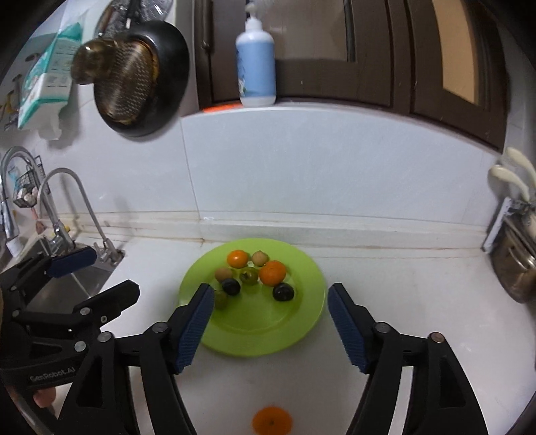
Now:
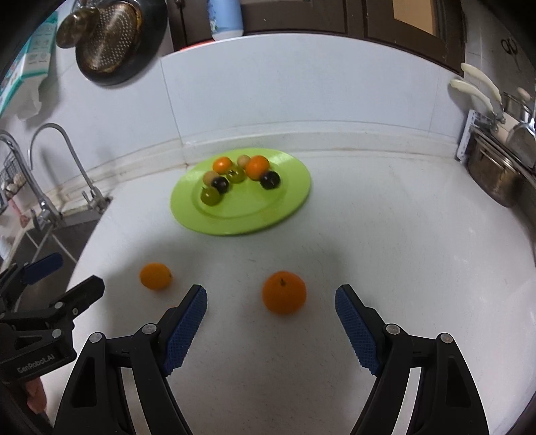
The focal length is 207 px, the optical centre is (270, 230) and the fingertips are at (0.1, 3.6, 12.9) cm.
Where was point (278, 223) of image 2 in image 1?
[287, 349]
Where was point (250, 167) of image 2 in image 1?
[264, 275]
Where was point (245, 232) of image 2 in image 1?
[250, 355]
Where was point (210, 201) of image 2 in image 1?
[219, 304]
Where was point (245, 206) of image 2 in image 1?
[254, 318]
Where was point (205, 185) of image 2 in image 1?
[216, 282]
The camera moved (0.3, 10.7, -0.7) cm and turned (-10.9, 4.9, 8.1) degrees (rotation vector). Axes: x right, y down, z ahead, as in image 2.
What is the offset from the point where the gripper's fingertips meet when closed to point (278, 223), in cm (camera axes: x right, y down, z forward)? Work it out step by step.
Same point in image 1: (287, 349)
Lens distortion: too large to triangulate
Estimated depth: about 26.8 cm
Right of the camera = (x - centre x) * depth / focal length = (278 - 270) * 26.8 / 207 = 1.0 cm
Down from the camera = (y - centre y) * depth / focal length = (223 - 230) * 26.8 / 207 = -0.9 cm
Offset = (right, down, depth) - fingertips = (1.0, -0.9, 26.8) - (0.1, 3.6, 12.9) = (0.9, -4.5, 13.9) cm
Between the fingers? no
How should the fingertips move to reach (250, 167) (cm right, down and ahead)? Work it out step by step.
Same point in image 1: (264, 275)
Lens distortion: small
With the camera's turn undone = (264, 275) rotated by (10.9, -4.9, -8.1) degrees = (250, 237)
Disparity in y = 237 - 167 = 70 px
Pixels from centre = 237 - 230 = 7 px
Depth = (focal length * move down - pixels from centre * move ahead) / disparity = (207 * 10.7 - 7 * (-0.7)) / 70 = (2214.9 - (-4.9)) / 70 = 2219.8 / 70 = 31.7 cm
Right of the camera: about -3.3 cm
Down from the camera: about -9.9 cm
Offset = (right, down, depth) - fingertips = (-3.3, -9.9, 31.7) - (0.1, 3.6, 12.9) = (-3.4, -13.5, 18.8) cm
Between the fingers? no
